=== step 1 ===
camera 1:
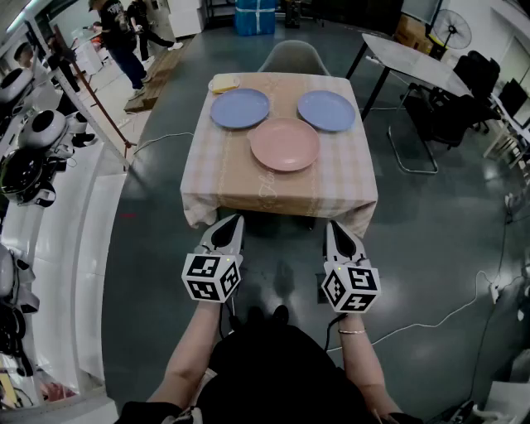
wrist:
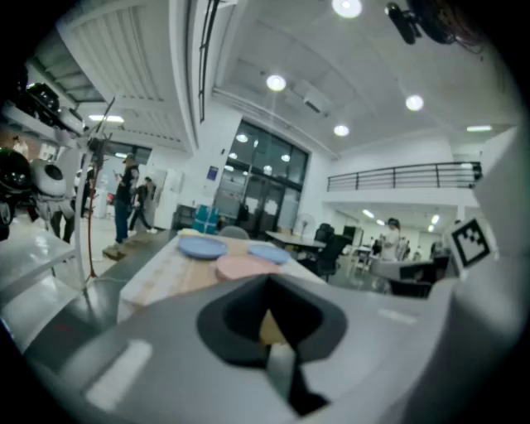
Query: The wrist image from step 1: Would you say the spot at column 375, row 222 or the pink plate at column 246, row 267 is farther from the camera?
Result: The spot at column 375, row 222
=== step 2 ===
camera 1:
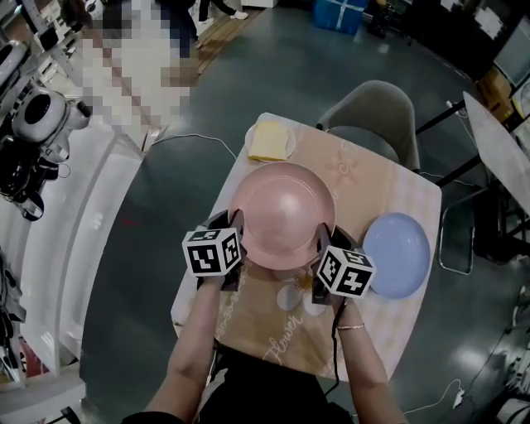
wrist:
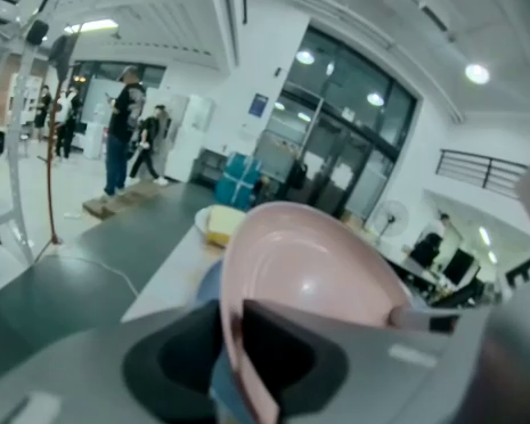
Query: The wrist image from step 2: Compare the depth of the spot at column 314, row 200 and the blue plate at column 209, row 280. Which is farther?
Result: The spot at column 314, row 200
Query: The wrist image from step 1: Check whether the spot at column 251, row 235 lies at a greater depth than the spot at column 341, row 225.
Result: Nope
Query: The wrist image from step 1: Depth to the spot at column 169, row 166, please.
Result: 3.05 m
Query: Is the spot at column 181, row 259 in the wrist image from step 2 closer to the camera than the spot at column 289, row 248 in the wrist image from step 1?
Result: Yep
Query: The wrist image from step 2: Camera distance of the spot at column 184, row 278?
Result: 0.19 m
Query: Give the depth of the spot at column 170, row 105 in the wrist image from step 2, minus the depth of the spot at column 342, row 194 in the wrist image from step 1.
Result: -2.19 m
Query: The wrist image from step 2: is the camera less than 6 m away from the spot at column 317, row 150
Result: Yep
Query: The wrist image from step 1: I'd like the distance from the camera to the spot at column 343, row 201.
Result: 4.63 m
